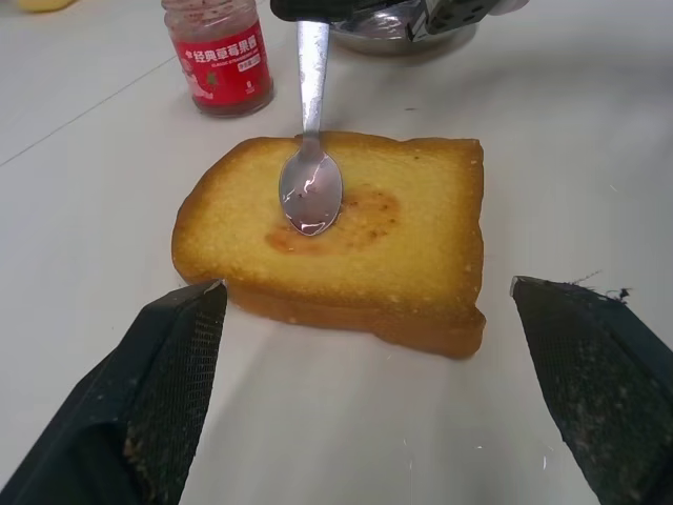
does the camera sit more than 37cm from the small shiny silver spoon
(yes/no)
No
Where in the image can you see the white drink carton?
No white drink carton in this image
